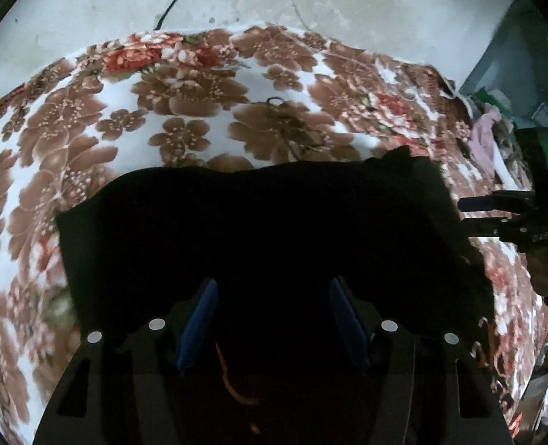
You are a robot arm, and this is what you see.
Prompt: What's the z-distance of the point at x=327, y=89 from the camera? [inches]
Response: 17.6 in

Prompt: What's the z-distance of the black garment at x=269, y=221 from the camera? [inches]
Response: 8.9 in

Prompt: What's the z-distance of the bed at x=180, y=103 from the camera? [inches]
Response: 12.5 in

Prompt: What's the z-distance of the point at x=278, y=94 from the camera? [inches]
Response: 15.5 in

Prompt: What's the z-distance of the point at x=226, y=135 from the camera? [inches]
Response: 12.2 in

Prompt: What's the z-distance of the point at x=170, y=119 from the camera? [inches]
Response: 11.7 in

